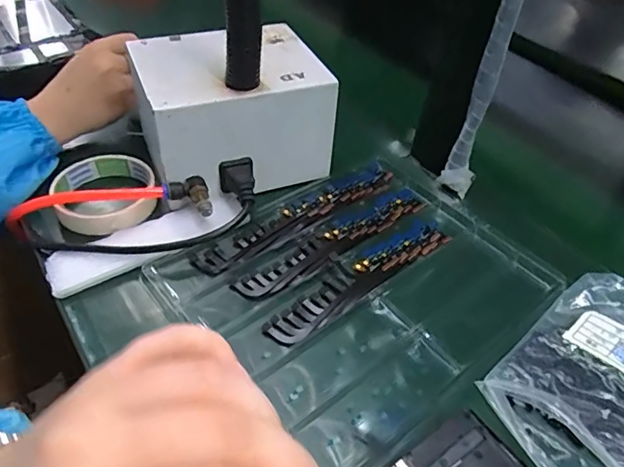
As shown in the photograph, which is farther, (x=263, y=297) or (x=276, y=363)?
(x=263, y=297)

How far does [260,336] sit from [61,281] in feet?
0.515

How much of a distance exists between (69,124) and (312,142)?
25.0 centimetres

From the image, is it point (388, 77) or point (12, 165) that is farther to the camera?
point (388, 77)

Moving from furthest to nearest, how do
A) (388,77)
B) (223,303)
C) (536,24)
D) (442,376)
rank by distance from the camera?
1. (388,77)
2. (536,24)
3. (223,303)
4. (442,376)

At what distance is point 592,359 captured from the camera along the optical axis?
349mm

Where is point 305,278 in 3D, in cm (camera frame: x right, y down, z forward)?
(-0.5, 3.5, 39.8)

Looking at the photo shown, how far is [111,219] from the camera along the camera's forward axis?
419 mm

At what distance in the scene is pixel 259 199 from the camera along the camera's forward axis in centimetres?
45.9

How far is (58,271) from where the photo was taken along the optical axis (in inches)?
15.18

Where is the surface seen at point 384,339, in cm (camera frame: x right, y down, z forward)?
(5.2, 7.6, 36.3)

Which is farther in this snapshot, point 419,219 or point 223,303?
point 419,219

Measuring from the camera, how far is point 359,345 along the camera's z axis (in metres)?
0.359

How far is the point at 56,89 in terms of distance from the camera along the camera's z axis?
48.7 cm

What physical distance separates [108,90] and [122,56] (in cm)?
3.5

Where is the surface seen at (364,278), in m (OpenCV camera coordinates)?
(0.042, 0.035, 0.402)

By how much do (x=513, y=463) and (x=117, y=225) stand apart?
0.336m

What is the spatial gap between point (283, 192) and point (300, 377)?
0.622ft

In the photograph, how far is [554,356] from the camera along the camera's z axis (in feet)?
1.166

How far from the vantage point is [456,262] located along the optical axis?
42.3 cm

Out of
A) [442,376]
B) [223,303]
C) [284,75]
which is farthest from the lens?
[284,75]

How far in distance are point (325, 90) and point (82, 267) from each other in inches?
9.47

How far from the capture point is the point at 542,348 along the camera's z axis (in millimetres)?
359
